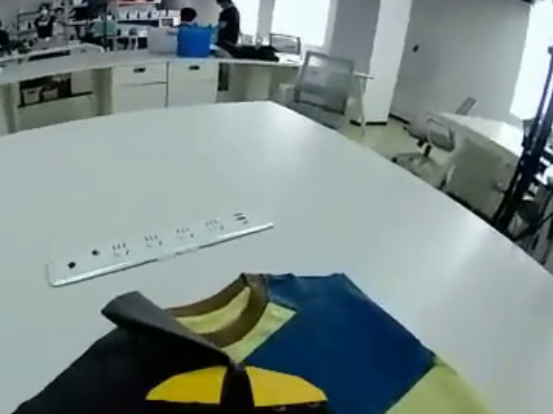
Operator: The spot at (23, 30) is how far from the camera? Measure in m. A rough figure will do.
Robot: approximately 3.80 m
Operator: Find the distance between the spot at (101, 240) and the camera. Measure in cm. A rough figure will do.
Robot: approximately 35 cm
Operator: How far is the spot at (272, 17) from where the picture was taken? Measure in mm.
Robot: approximately 5638 mm
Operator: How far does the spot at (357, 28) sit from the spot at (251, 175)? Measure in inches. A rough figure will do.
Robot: approximately 154 in
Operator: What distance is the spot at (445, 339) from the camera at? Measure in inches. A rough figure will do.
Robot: approximately 12 in
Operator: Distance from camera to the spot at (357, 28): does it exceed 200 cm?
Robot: yes
